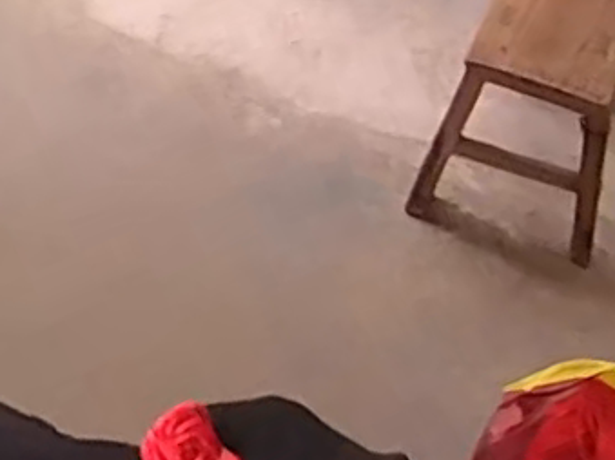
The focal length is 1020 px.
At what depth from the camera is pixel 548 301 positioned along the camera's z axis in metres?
1.10

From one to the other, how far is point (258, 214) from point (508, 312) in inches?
12.26

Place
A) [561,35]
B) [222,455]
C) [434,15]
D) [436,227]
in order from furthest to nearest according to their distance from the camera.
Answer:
[434,15] → [436,227] → [561,35] → [222,455]

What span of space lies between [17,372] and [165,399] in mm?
172

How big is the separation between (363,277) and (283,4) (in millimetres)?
422

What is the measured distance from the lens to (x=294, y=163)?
1.21m

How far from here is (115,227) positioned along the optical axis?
124.1 cm

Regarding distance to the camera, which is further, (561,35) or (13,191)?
(13,191)

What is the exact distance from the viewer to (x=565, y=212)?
43.19 inches

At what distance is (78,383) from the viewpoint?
1.22 meters

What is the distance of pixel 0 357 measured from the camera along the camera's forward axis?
1211 mm

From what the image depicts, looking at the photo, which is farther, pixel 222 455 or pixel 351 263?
pixel 351 263

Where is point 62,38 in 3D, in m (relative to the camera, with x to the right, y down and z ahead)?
(-0.317, -0.250, 1.324)

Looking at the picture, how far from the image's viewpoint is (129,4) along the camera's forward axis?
1357 millimetres

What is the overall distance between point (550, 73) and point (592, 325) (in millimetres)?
300

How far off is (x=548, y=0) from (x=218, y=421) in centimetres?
59.7

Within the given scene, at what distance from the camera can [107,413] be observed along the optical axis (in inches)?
47.70

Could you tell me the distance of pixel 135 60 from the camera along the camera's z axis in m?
1.30

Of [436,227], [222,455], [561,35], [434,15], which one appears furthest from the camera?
[434,15]

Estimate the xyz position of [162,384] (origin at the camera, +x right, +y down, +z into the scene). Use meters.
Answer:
(-0.166, 0.177, 1.212)

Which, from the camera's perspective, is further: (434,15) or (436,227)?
(434,15)

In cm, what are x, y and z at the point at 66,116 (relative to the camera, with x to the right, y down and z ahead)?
(-29.8, -14.2, 127.5)

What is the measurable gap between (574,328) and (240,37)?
582 millimetres
